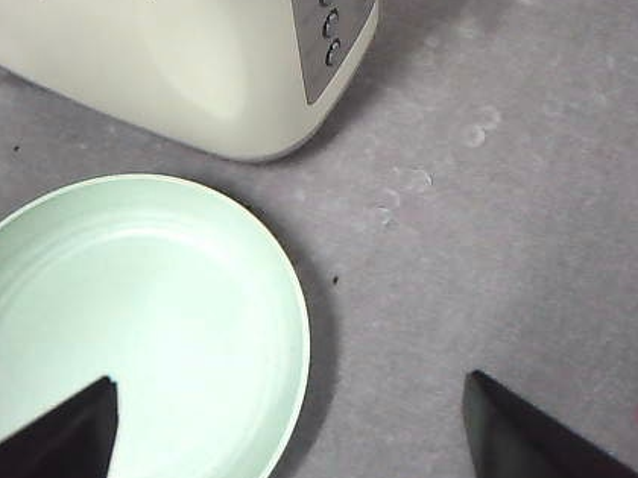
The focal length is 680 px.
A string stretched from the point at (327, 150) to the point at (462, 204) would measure 8.3 cm.
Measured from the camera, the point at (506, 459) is 10.3 cm away.
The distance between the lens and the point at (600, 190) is 37.6 cm.
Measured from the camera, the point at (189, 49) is 29.7 cm away.
